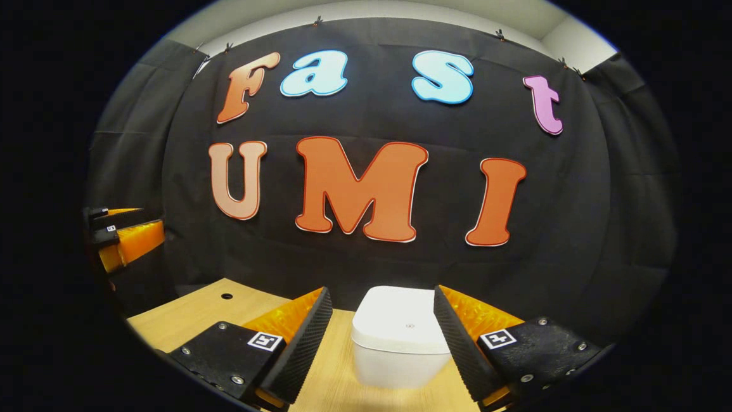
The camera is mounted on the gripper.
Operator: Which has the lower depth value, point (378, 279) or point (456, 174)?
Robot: Point (456, 174)
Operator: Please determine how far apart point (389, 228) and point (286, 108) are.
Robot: Approx. 490 mm
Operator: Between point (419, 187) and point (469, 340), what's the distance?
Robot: Approx. 451 mm
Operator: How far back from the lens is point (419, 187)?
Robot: Approx. 490 mm
